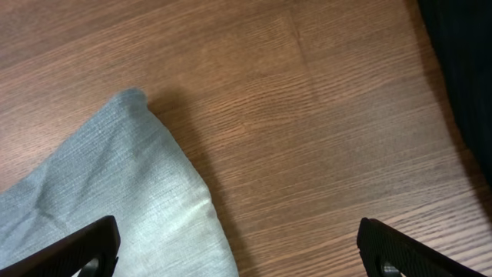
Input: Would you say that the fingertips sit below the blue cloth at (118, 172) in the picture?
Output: Yes.
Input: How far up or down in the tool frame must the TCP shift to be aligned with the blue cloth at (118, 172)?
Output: Down 1.5 inches.
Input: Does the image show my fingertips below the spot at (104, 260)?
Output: No.
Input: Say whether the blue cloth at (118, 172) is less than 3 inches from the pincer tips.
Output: No.
